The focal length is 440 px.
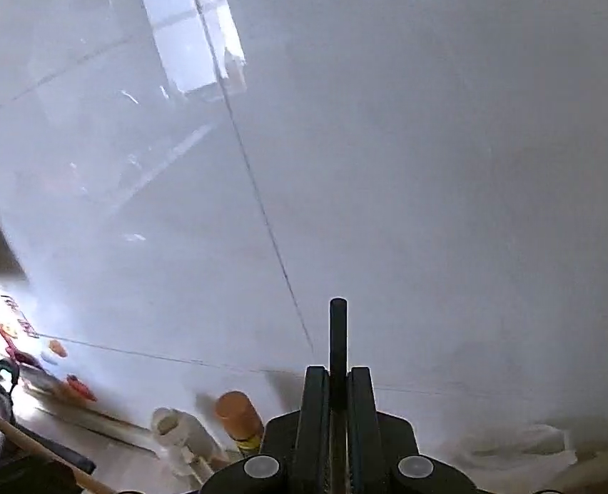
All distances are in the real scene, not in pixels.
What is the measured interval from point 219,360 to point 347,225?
210 mm

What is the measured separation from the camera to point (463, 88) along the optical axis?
0.633 ft

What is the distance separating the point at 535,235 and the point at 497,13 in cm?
12.3

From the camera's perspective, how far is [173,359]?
1.414ft

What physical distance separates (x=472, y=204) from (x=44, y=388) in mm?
793

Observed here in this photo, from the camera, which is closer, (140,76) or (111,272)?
(140,76)

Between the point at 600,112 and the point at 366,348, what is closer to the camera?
the point at 600,112

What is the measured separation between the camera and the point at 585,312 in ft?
0.776

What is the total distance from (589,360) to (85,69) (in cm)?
40.4

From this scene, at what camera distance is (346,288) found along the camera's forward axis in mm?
293

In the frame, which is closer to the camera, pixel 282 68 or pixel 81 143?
pixel 282 68

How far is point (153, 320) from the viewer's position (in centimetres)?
40.0

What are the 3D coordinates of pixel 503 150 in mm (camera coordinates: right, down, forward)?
(100, -50, 203)

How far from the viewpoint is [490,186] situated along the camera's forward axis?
8.56 inches

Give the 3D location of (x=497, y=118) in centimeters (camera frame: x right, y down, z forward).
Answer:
(9.4, -6.4, 19.5)

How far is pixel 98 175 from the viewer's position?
12.24 inches

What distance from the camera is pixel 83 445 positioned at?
0.639m
